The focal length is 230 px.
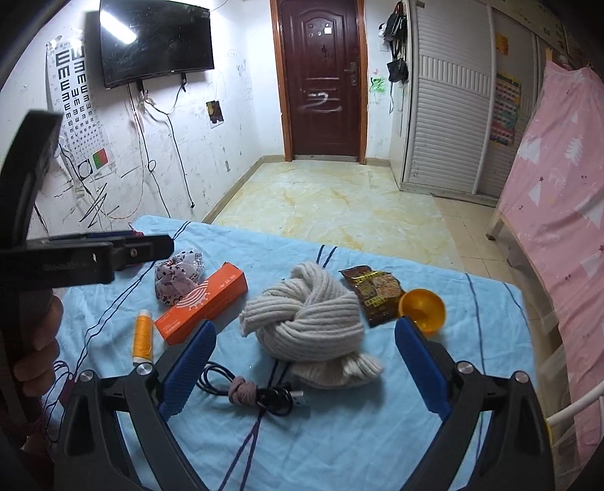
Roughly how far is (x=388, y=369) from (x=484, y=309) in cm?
12.2

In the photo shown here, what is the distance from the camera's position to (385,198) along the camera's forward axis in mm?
1796

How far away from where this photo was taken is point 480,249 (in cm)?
129.7

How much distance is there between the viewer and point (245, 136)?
2.04 meters

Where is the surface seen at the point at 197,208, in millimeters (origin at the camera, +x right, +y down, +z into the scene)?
(-733, -342, 1470)

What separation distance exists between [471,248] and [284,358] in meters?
1.67

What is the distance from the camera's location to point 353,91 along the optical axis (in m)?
1.86

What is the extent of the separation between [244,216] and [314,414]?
169.5 centimetres

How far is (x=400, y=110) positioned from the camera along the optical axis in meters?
1.59

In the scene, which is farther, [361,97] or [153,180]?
[361,97]

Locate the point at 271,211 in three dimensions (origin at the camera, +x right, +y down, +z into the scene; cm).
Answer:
(-23.9, -35.1, 172.8)

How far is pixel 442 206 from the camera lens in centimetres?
169.8

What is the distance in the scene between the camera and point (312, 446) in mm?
114

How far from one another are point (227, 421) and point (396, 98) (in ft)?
7.62

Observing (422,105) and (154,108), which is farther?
(422,105)

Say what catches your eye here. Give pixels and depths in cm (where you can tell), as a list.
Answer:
- knitted beige scarf (308, 321): 13.9 cm
- hair tie (242, 391)
- orange plastic cap (423, 310): 17.2 cm
- pink curtain (559, 196)
- brown snack wrapper (374, 295): 18.9 cm

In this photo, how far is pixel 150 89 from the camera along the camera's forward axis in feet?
2.56
